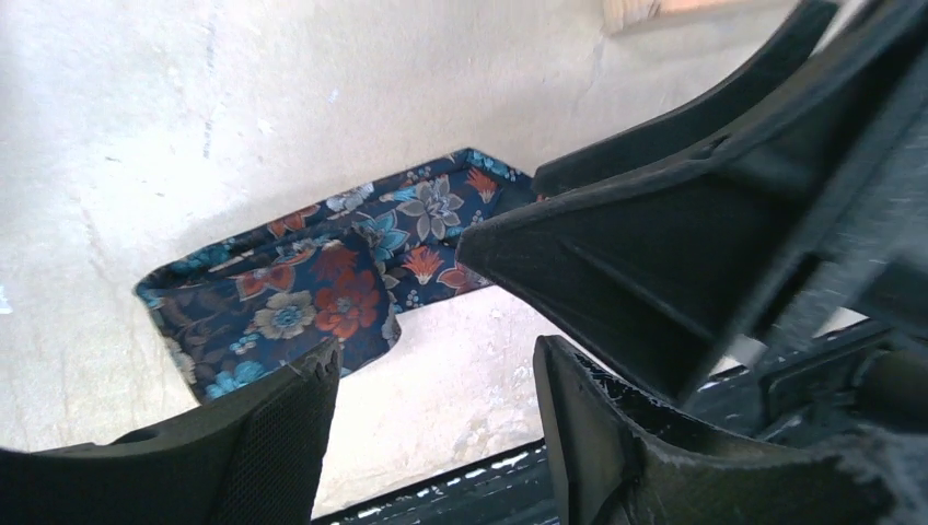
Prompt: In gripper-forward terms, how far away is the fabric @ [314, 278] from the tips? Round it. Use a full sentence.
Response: Depth-wise, along the approach, the fabric @ [314, 278] lies in front of the fingers by 5 cm.

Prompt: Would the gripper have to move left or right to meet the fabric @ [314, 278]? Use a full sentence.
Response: Relative to the end effector, the fabric @ [314, 278] falls on the left.

